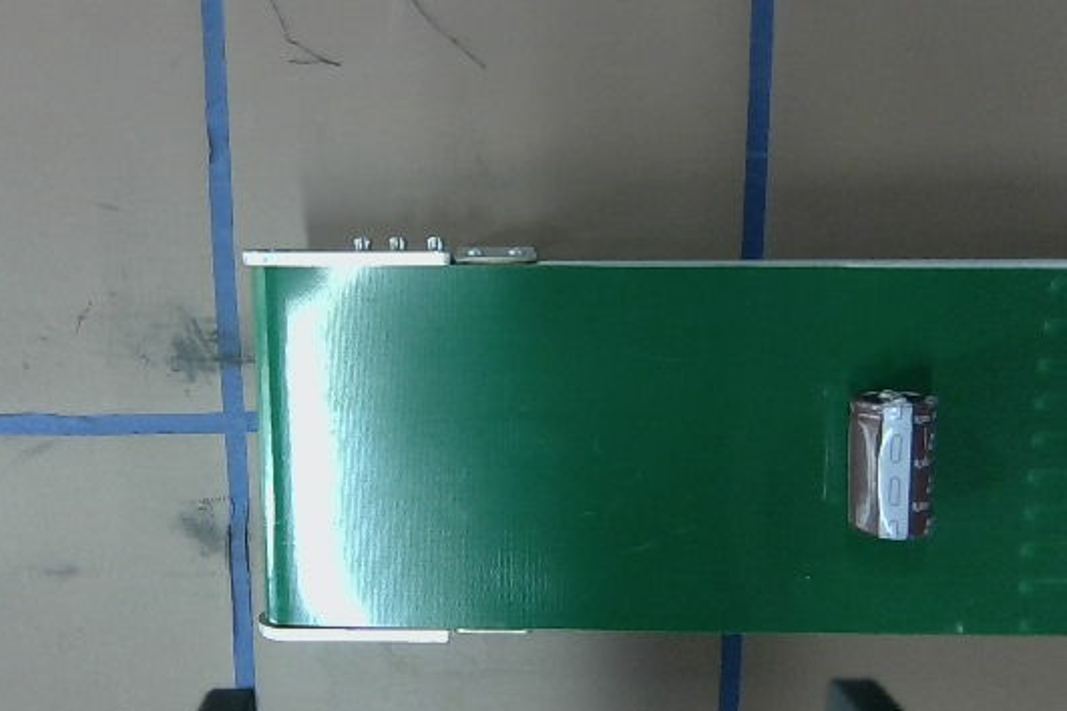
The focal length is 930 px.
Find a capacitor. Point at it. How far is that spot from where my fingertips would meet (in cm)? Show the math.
Where the fingertips would meet: pixel (533, 706), depth ≈ 16.0 cm
Capacitor: pixel (891, 424), depth ≈ 34.5 cm
Forward = object depth − fingertip depth = 34.5 − 16.0 = 18.5 cm
Right of the fingertips ≈ 14.6 cm
Down from the fingertips ≈ -3.7 cm
Distance = √(forward² + right² + down²) = √(18.5² + 14.6² + (-3.7)²) = 23.9 cm
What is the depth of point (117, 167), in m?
0.429
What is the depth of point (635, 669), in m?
0.461
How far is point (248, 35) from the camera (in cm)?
41.7
